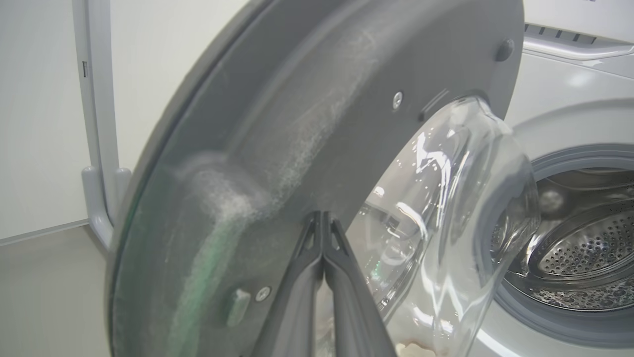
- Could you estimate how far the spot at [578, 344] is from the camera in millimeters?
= 376
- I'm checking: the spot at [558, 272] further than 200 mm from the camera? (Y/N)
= Y
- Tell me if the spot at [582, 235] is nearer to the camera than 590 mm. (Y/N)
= Y
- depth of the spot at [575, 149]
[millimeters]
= 340
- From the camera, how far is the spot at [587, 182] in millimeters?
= 348
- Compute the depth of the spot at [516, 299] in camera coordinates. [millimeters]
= 427
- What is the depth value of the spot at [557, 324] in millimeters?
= 392
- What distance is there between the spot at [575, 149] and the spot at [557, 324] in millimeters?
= 293
